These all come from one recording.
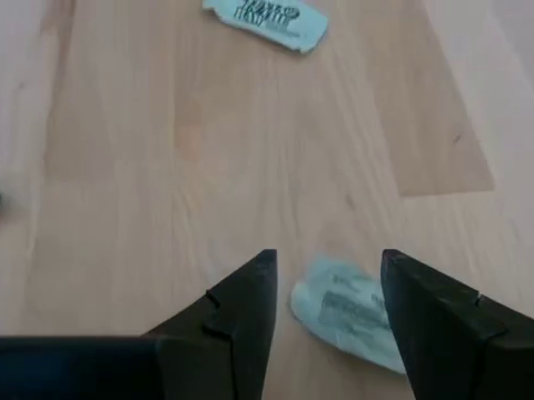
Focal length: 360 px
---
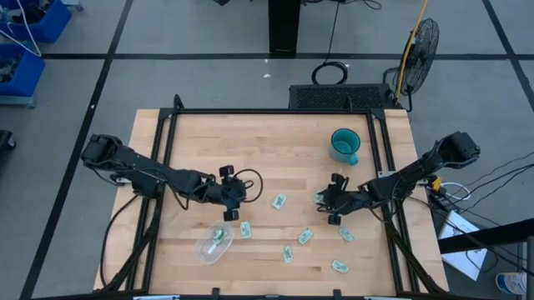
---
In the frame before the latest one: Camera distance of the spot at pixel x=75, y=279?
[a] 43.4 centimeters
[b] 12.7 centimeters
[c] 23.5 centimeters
b
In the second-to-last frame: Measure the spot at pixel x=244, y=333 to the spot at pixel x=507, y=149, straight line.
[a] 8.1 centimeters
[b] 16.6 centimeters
b
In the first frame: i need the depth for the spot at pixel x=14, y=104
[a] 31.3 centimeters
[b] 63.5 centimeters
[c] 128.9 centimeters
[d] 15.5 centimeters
d
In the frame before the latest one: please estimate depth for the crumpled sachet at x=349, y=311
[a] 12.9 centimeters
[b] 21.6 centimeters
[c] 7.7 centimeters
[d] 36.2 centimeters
a
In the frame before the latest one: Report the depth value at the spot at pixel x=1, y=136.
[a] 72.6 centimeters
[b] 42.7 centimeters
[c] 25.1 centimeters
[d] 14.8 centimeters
d
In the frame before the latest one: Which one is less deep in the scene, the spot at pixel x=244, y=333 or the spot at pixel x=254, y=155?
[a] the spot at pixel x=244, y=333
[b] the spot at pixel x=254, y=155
a
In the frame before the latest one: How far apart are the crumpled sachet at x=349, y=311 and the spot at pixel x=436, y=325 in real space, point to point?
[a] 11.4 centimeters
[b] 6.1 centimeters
b
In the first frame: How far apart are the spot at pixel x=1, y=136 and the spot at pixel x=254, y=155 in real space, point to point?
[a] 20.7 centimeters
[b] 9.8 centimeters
b
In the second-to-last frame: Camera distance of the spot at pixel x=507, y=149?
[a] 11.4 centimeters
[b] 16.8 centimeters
b
